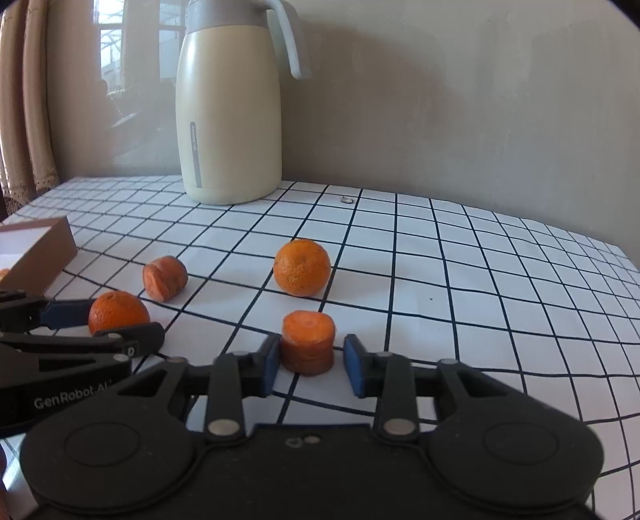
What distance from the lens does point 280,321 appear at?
0.643 ft

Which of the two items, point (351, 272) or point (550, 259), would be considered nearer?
point (351, 272)

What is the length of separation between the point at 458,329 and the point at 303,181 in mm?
325

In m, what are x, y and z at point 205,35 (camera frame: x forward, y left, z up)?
(0.235, 0.119, 0.261)

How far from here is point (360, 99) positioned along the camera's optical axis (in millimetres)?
350

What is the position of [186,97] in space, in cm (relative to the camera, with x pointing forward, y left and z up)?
(27.8, 14.6, 20.0)

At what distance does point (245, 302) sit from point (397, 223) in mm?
192

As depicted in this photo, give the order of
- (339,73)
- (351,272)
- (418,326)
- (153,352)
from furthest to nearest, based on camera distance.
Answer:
(339,73), (351,272), (418,326), (153,352)

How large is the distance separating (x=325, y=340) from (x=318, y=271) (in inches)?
2.77

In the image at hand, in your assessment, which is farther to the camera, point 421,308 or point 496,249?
point 496,249

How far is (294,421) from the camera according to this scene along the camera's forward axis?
13.9 cm

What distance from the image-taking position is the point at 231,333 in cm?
18.7

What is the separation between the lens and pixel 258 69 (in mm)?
270

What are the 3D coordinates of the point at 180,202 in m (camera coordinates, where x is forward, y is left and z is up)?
(0.363, 0.177, 0.093)

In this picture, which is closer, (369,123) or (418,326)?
(418,326)

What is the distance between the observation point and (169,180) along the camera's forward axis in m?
0.44

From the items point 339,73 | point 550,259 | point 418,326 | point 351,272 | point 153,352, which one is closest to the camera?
point 153,352

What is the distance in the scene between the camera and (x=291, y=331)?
14.1 centimetres

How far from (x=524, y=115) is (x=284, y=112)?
345 mm

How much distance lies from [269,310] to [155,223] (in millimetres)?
209

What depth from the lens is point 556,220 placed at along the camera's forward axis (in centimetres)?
35.2

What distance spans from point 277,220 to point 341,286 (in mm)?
127

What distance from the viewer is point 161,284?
193mm
